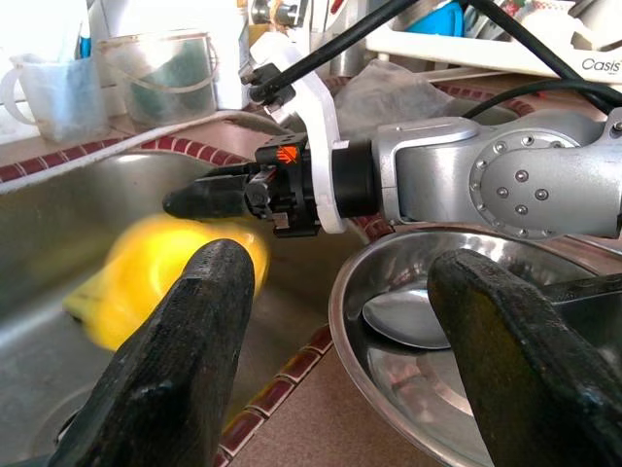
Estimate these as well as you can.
Need the camera-distance difference: the spot at pixel (91,236) minus the spot at pixel (409,388).
A. 25 centimeters
B. 14 centimeters
C. 43 centimeters
D. 74 centimeters
-> A
How far do you reckon the spot at pixel (215,223) is from the spot at pixel (161,17)?
A. 154 centimeters
B. 18 centimeters
C. 37 centimeters
D. 76 centimeters
-> C
I want to know how far the spot at pixel (34,39) is from the camera.
A. 8 centimeters
B. 4 centimeters
C. 18 centimeters
D. 39 centimeters
-> D
What is the true 3D distance from the spot at pixel (524,348) to the spot at pixel (91,236)?
A. 19 centimeters
B. 44 centimeters
C. 29 centimeters
-> B
I want to know how far the spot at pixel (234,189) is from the camera.
A. 23 centimeters
B. 5 centimeters
C. 11 centimeters
-> A
